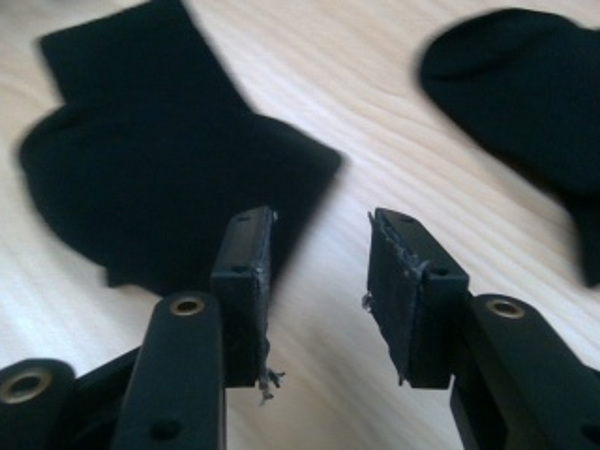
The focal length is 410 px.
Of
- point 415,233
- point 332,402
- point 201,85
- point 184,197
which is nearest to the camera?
point 415,233

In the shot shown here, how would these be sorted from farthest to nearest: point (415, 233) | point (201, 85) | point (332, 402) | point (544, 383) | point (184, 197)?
point (201, 85) > point (184, 197) > point (332, 402) > point (415, 233) > point (544, 383)

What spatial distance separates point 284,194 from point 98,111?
0.090 meters

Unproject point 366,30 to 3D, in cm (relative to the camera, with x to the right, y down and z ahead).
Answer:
(3.3, -9.8, 20.7)

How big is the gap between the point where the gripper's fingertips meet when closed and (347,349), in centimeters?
4.4

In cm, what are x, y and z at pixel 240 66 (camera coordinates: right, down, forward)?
(-2.8, -7.5, 19.0)

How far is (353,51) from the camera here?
20.0 centimetres

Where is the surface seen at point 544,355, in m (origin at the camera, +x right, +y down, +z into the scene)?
(0.034, 0.018, 0.059)

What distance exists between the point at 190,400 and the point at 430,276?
0.147 feet

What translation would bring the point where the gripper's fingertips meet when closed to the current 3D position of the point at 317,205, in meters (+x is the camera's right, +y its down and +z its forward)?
(0.003, -0.014, 0.047)

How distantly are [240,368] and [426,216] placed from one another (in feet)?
0.357

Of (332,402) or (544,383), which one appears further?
(332,402)

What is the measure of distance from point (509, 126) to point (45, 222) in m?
0.195

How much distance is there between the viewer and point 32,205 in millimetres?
151

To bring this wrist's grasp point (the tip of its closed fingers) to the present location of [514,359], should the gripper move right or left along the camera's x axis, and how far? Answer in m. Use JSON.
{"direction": "right", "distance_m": 0.026}

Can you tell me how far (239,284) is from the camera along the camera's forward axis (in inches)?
2.86

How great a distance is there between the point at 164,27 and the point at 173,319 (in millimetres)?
175

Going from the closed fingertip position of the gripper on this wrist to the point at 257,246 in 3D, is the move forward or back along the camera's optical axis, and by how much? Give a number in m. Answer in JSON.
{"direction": "back", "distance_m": 0.030}

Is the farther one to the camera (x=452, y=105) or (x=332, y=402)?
(x=452, y=105)

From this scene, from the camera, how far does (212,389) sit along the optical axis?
52 millimetres

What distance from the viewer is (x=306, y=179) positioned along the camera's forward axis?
0.162 metres

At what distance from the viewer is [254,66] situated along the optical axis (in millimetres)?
191

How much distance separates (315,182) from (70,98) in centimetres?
11.5

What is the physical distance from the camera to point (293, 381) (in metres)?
0.131

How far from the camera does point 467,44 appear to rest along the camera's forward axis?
0.664 ft

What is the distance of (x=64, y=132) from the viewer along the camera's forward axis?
0.166 metres

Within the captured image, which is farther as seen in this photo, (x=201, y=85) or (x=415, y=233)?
(x=201, y=85)
